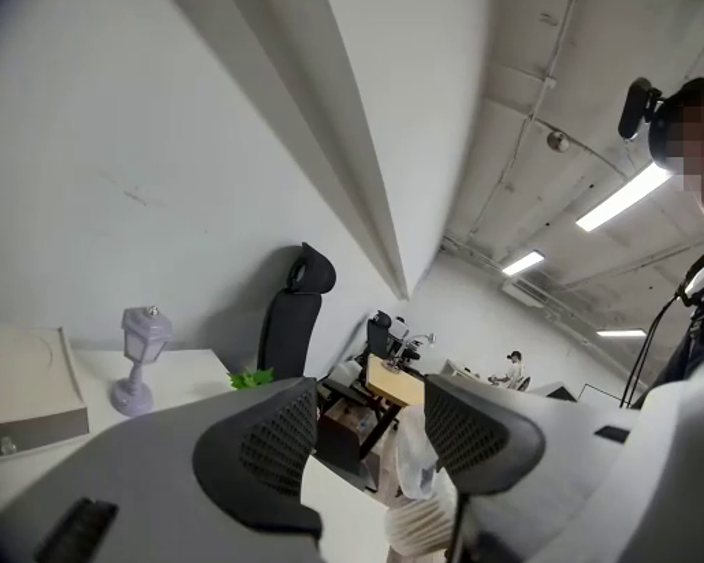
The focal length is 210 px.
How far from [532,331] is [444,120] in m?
5.013

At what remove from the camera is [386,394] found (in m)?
1.024

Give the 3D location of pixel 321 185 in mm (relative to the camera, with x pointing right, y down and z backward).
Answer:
(-108, -333, -672)

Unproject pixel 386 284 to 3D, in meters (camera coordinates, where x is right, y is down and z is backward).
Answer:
(0.392, 0.041, -2.341)

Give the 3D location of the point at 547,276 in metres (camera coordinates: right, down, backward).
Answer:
(3.851, -0.059, -3.074)

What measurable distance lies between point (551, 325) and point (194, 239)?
19.609 feet

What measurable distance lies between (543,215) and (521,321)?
9.219 feet

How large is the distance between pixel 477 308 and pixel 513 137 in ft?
11.883

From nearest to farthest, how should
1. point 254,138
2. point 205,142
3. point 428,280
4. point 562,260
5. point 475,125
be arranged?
point 205,142, point 254,138, point 475,125, point 562,260, point 428,280

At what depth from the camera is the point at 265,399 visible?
0.235 ft

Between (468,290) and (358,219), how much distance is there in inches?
164.32

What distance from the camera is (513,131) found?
4.401ft

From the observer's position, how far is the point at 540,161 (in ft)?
4.856

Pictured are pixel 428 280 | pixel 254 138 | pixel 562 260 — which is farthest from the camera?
pixel 428 280

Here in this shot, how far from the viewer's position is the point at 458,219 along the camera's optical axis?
323.7 centimetres

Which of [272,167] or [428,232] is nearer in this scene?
[272,167]

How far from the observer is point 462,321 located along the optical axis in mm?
4161

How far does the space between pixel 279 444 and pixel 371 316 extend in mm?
2513

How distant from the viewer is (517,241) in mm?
2860

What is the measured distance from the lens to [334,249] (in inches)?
38.50

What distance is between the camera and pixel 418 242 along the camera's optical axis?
184.5 centimetres

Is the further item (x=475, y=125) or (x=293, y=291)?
(x=475, y=125)

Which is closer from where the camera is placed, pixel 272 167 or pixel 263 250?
pixel 272 167
